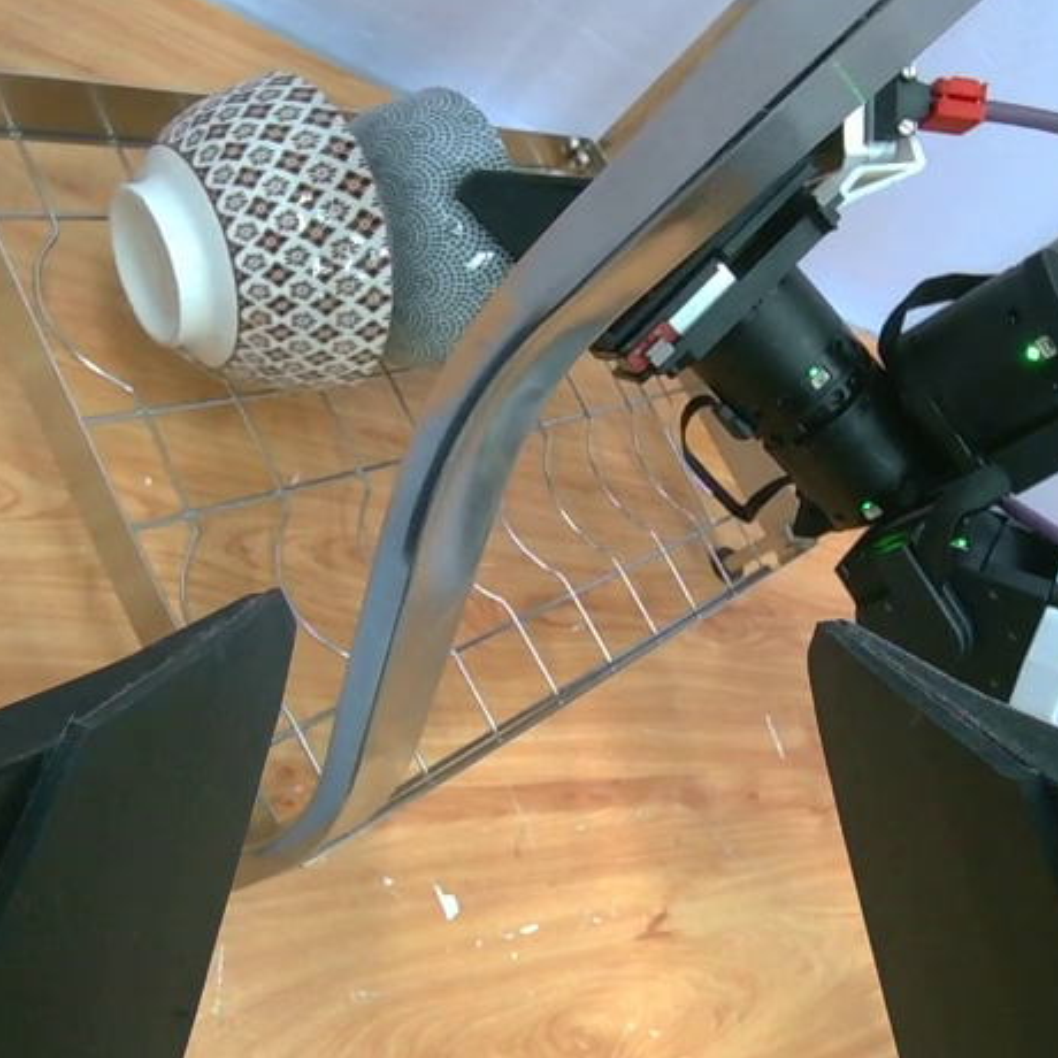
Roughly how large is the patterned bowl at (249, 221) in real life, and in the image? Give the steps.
True size ≈ 9.7 cm
Edge pixels: (209, 99), (292, 386)
Size in pixels = √((292 − 209)² + (386 − 99)²) = 299 px
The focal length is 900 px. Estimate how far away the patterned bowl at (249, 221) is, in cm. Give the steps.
Distance from the camera = focal length × true size / size in pixels = 900 × 9.7 / 299 = 29.2 cm
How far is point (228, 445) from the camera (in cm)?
38.7
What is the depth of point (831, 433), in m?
0.345
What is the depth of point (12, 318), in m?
0.335
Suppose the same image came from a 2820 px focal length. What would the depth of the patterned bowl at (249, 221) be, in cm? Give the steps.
Distance from the camera = focal length × true size / size in pixels = 2820 × 9.7 / 299 = 91.5 cm
